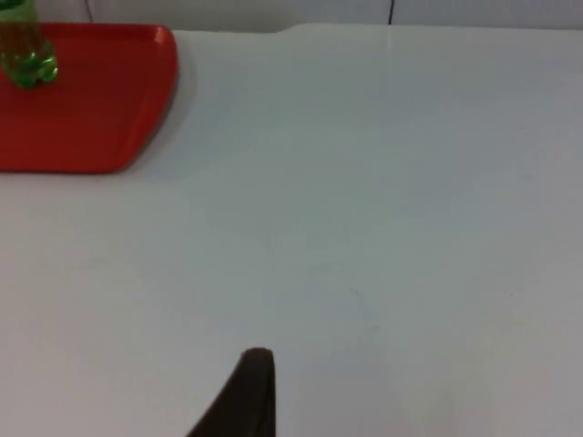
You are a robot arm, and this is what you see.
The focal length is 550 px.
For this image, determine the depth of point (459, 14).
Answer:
28.5 inches
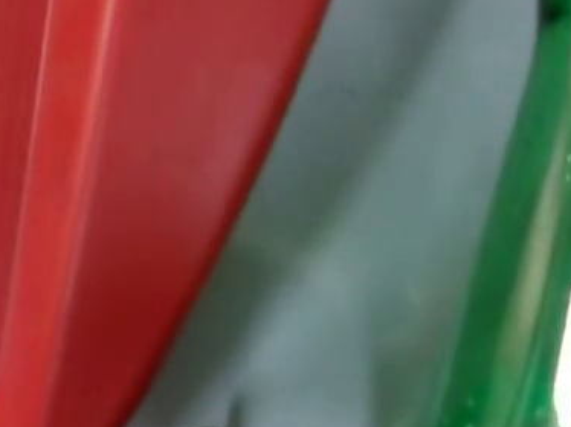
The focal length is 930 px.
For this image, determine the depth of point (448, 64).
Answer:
4.9 inches
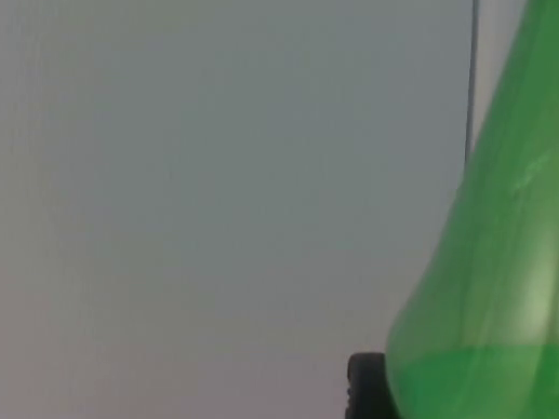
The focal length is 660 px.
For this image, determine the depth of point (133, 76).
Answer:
8.7 inches
